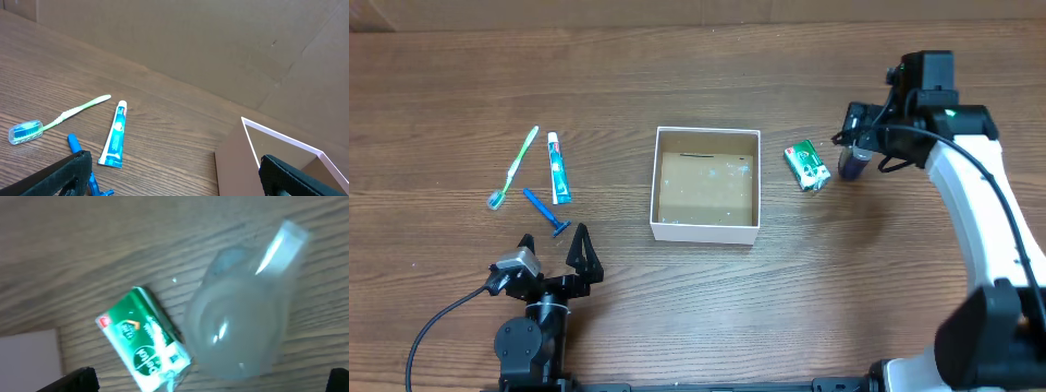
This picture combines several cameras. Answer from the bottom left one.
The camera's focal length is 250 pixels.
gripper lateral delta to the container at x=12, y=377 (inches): left 8.5
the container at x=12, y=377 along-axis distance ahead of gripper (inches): 5.2
